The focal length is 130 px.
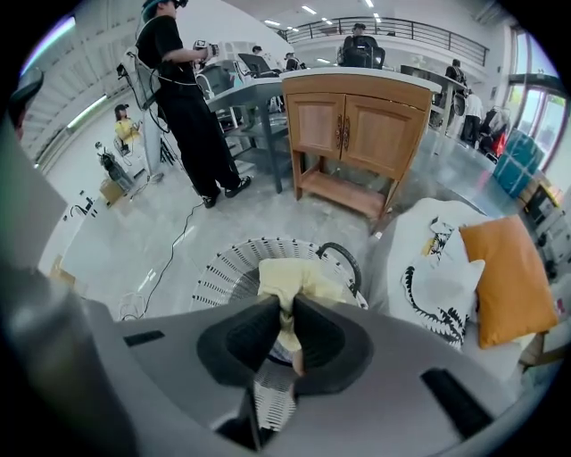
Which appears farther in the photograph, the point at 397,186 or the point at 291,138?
the point at 291,138

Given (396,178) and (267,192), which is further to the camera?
(267,192)

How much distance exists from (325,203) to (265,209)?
451 mm

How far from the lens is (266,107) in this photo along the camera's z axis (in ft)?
1.969

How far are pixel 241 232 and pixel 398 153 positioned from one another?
950 mm

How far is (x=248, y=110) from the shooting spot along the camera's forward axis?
82.0 cm

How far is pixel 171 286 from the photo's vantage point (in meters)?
0.686

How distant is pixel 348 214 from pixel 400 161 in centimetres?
51.8

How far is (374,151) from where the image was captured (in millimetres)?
438

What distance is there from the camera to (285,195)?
1.071 meters

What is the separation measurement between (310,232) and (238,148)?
1.407m

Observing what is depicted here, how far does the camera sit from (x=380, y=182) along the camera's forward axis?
2.808ft

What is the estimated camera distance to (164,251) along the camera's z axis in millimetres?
868

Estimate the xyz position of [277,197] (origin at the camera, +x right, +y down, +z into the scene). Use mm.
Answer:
(-78, -245, 1070)

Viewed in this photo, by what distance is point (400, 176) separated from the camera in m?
0.432

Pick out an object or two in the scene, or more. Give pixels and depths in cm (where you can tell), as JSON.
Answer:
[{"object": "yellow cloth", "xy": [290, 278]}, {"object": "wooden cabinet", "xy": [366, 134], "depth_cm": 41.1}]

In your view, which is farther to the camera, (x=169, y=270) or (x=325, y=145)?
(x=169, y=270)

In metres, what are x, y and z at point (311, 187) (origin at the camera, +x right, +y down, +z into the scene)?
(0.166, -0.275, 0.893)
